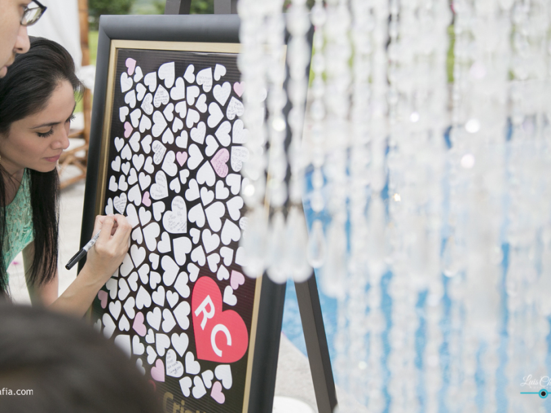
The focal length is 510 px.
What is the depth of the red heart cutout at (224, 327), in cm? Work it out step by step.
Endpoints: (208, 276), (217, 362)
Real size ≈ 18.7 cm
Size in the image = √((217 − 208)² + (362 − 276)²) = 86 px
Depth = focal length × real size ÷ size in the image = 510 × 18.7 ÷ 86 = 110.9 cm
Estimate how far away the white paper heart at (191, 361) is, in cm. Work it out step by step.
Endpoints: (191, 351), (192, 374)
Real size ≈ 5.1 cm
Size in the image = √((192 − 191)² + (374 − 351)²) = 23 px
Depth = focal length × real size ÷ size in the image = 510 × 5.1 ÷ 23 = 113.1 cm
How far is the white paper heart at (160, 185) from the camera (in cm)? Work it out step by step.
Endpoints: (158, 170), (158, 199)
Real size ≈ 6.9 cm
Size in the image = 199 − 170 = 29 px
Depth = focal length × real size ÷ size in the image = 510 × 6.9 ÷ 29 = 121.3 cm
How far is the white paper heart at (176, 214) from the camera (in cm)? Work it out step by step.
Endpoints: (176, 195), (176, 233)
Real size ≈ 8.8 cm
Size in the image = 233 − 195 = 38 px
Depth = focal length × real size ÷ size in the image = 510 × 8.8 ÷ 38 = 118.1 cm
